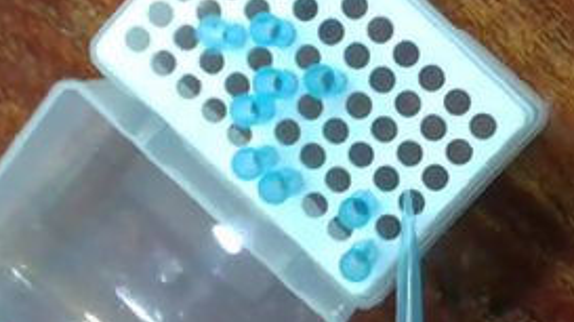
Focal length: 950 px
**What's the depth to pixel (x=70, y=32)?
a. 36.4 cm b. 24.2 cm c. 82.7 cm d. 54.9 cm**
a. 36.4 cm

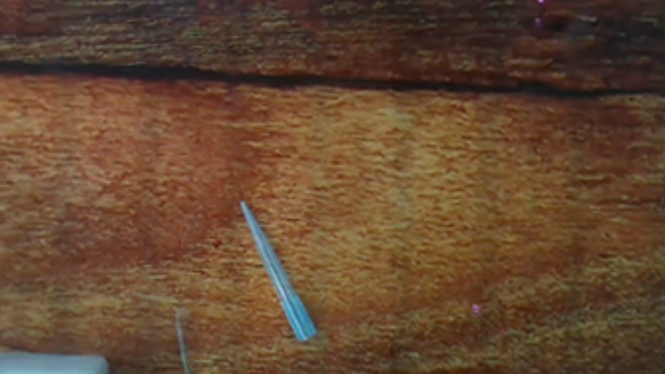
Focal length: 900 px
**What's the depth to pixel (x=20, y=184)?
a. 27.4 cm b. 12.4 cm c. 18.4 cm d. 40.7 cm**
d. 40.7 cm

